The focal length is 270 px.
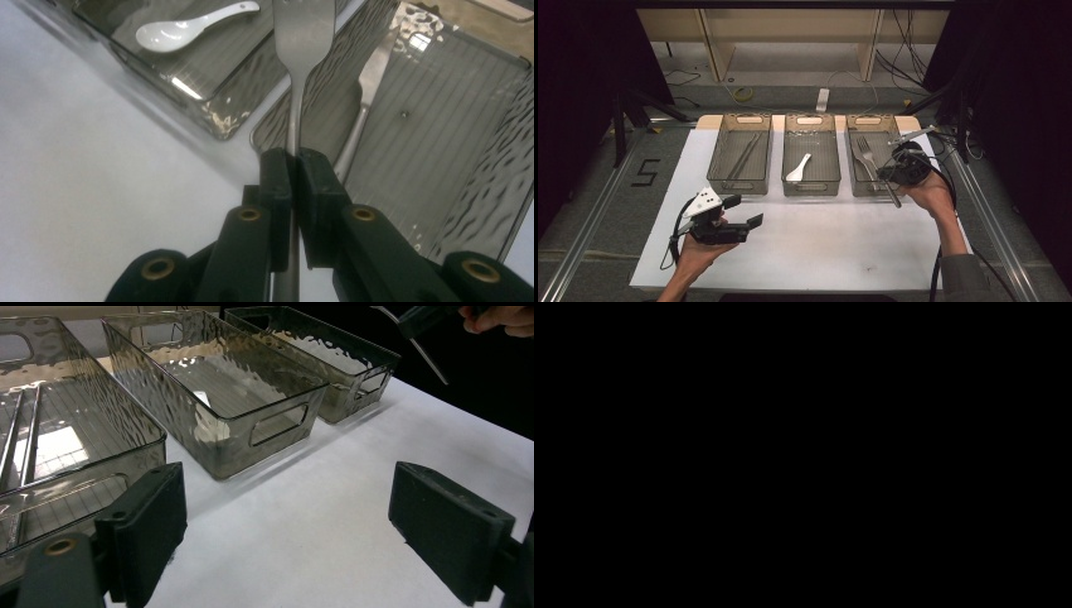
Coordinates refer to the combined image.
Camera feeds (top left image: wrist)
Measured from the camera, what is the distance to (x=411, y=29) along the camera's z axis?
29.4cm

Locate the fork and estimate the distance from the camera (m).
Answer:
[301,38], 0.087 m

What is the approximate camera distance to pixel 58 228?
0.236 metres

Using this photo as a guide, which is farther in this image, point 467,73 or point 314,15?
point 467,73

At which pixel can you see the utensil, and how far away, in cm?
(368, 94), 26.3 cm

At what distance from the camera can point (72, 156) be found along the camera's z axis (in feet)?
0.853

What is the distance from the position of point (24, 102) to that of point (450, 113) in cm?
42.8

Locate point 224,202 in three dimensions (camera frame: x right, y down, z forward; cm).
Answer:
(-3.6, 4.5, 23.8)

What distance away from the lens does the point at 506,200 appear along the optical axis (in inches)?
6.77

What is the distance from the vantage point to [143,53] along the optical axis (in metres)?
0.293

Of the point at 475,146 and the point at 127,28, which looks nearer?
the point at 475,146

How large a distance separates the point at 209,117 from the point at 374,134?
150 mm

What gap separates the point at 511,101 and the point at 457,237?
6.37 inches

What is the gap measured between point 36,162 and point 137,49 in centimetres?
15.0

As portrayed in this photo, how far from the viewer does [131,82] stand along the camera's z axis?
28.7 cm

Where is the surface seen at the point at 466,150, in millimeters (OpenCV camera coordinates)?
(180, -1, 244)

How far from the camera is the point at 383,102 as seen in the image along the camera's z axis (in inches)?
10.38

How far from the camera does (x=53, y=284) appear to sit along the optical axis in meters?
0.221

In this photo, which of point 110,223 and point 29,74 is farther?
point 29,74
